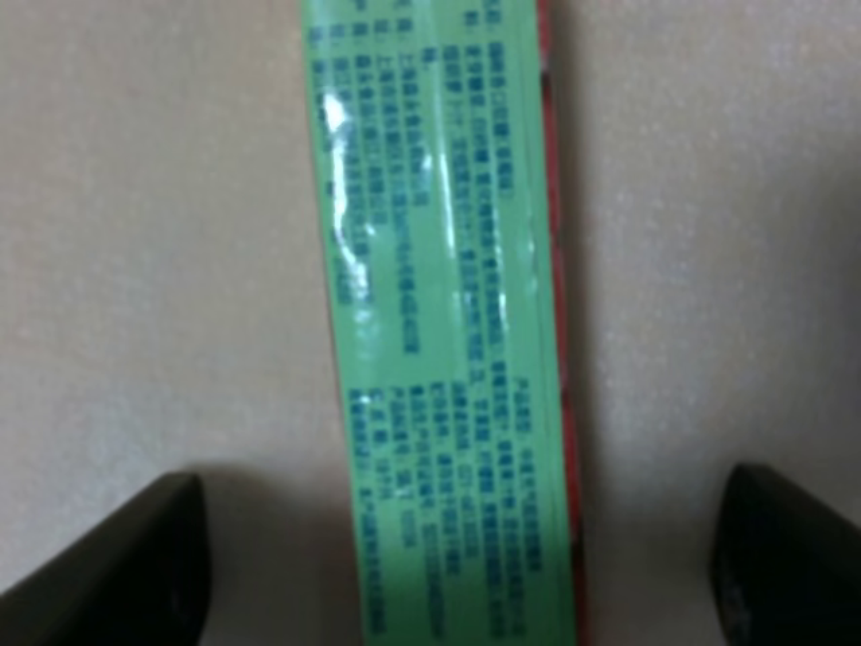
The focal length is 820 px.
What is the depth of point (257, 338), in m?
0.12
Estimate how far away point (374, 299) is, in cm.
10.5
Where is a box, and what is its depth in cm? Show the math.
Location: (444, 338)
Opposite edges: (332, 330), (564, 314)
Apparent span = √((564 − 332)² + (330 − 314)²) = 233 px
Real span ≈ 3.0 cm
Distance from the camera = focal length × real span / apparent span = 820 × 3.0 / 233 = 10.6 cm
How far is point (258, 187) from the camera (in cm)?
11.9
